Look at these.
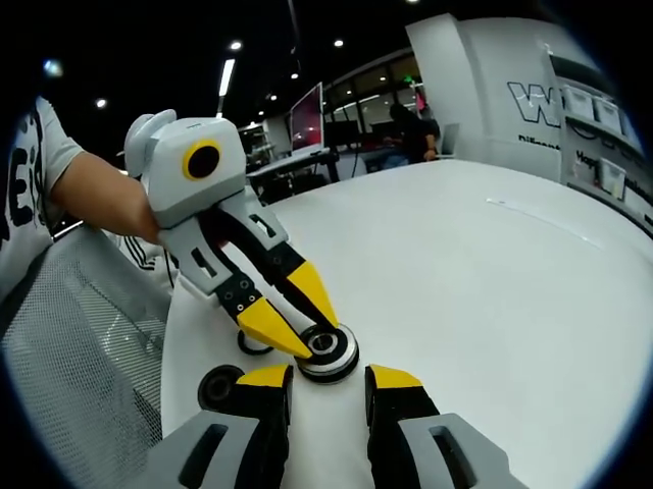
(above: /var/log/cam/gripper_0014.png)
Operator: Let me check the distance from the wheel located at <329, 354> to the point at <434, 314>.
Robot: 3.6 inches.
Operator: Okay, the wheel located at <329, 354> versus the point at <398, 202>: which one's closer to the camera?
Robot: The wheel located at <329, 354>.
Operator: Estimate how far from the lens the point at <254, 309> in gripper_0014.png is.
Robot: 4.6 inches.
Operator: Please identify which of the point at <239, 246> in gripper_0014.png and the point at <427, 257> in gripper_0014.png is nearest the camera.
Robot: The point at <239, 246> in gripper_0014.png.
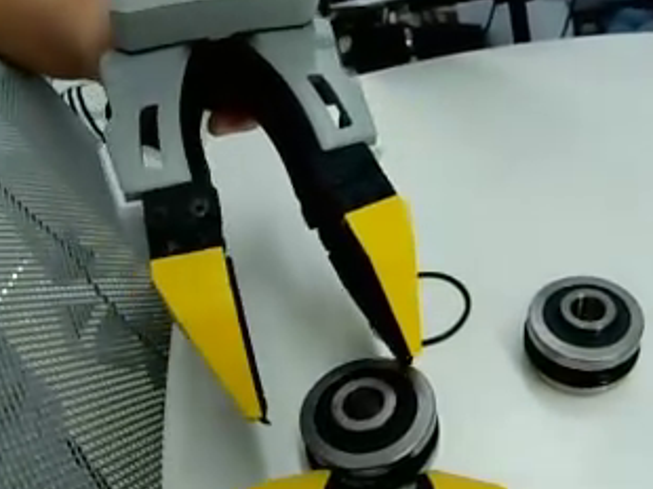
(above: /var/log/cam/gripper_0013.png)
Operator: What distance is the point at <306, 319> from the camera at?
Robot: 7.7 inches.
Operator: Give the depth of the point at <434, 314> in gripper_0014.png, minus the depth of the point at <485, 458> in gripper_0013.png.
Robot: 1.5 inches.
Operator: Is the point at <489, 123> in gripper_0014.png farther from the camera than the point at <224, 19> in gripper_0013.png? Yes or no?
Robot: Yes.
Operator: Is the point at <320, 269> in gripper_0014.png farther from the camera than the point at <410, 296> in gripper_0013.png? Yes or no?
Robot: Yes.
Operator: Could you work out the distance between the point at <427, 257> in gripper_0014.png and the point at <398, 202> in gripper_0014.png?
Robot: 8.2 inches.
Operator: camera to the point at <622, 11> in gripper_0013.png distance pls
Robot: 56.3 inches.
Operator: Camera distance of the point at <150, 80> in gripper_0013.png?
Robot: 5.4 inches.
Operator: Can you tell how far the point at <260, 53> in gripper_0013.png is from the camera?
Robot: 5.9 inches.
